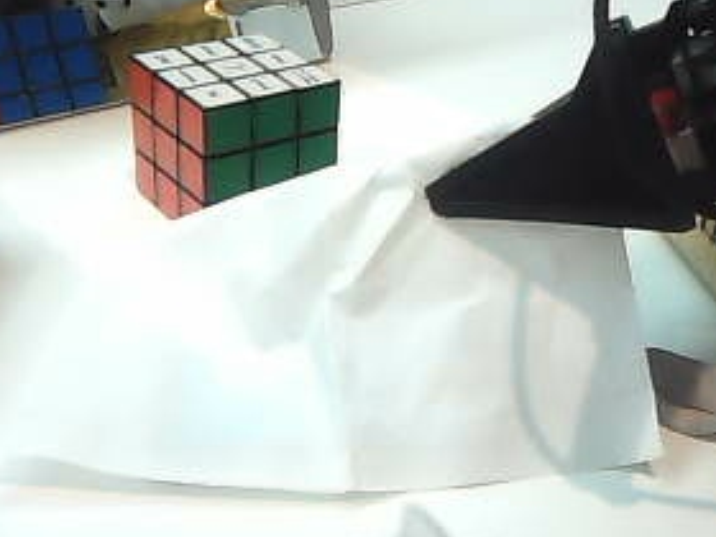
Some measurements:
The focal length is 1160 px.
Question: What's the depth of the spot at (691, 530) in this frame in centimeters?
Answer: 32.4 cm, roughly.

Question: From this vantage point, how far off is the spot at (466, 72) in centimeters?
Answer: The spot at (466, 72) sits about 59.4 cm away.

Question: For the spot at (323, 395) and the spot at (512, 93), whose distance to the camera is larger?
Answer: The spot at (512, 93) lies farther out.

Question: Let me know the depth of the spot at (453, 400). Use centimeters.
Answer: I'd say 34.4 cm.

